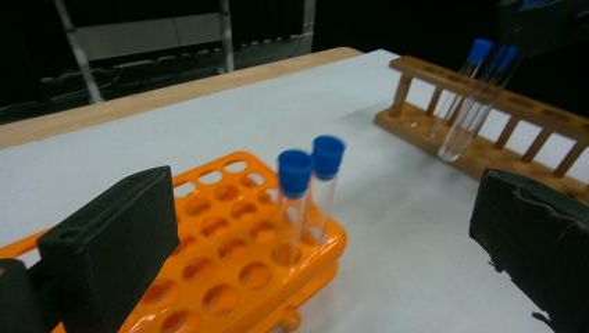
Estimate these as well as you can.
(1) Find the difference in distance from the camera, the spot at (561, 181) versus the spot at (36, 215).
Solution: My estimate is 5.8 centimetres.
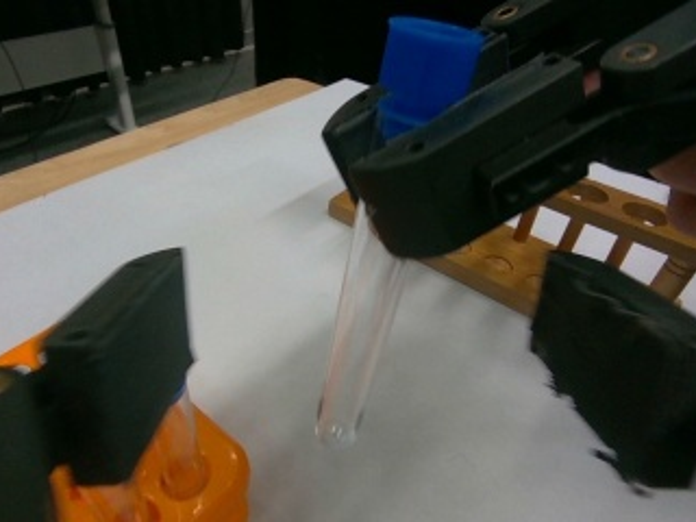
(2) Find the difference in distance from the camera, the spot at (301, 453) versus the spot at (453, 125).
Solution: My estimate is 14.9 centimetres.
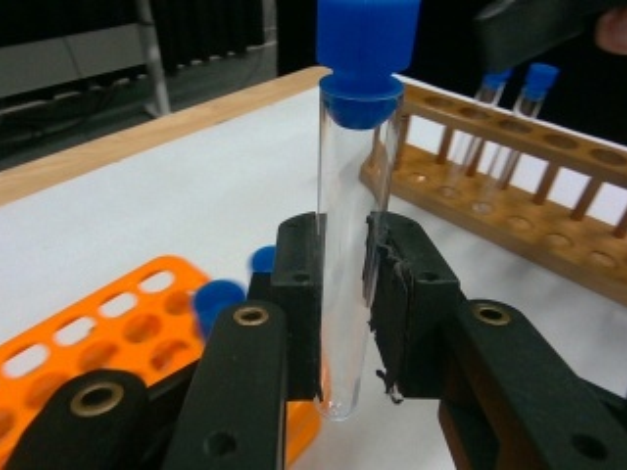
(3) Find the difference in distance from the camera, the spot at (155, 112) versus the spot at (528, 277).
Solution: My estimate is 155.0 centimetres.
